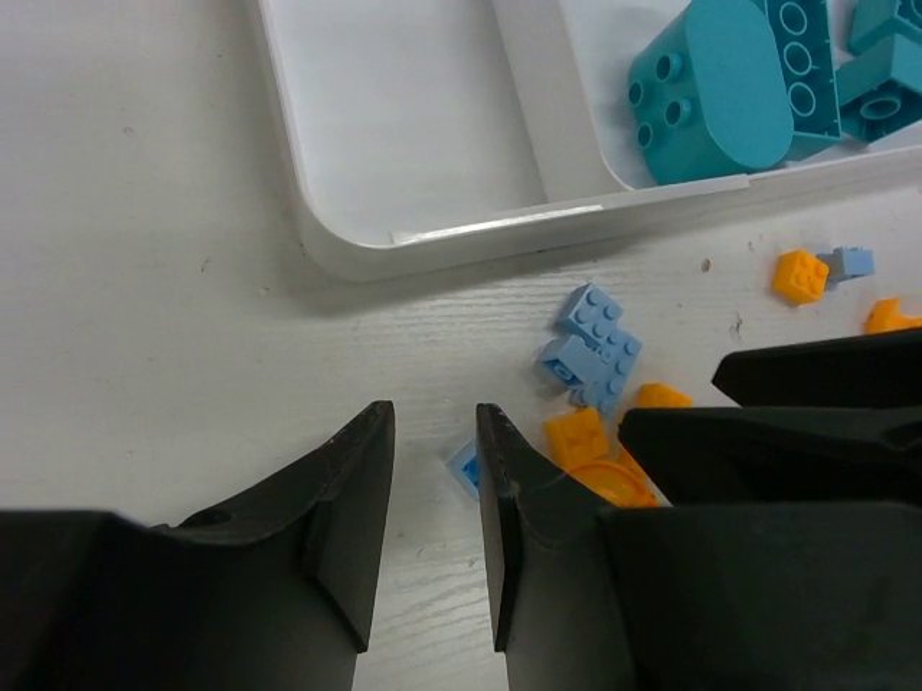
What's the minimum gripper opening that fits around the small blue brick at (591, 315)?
1.8 cm
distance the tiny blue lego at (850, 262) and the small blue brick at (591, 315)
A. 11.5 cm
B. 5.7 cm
A
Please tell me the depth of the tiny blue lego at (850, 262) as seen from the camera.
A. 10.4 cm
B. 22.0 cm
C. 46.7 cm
B
